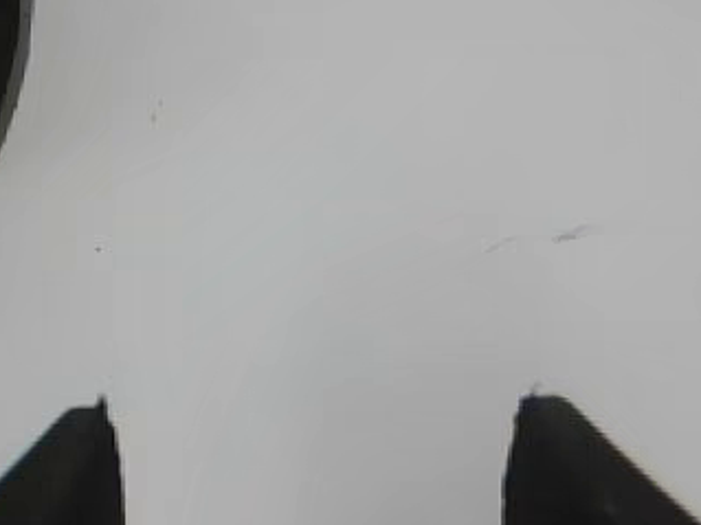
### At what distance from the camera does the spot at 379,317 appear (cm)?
Depth: 37.5 cm.

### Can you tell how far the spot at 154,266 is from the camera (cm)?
About 38.7 cm from the camera.

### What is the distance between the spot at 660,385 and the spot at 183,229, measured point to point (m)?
Just about 0.176 m.

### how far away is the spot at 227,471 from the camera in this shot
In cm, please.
It's about 34.5 cm away.

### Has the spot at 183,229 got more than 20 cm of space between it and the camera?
yes

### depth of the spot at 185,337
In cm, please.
Roughly 37.1 cm.

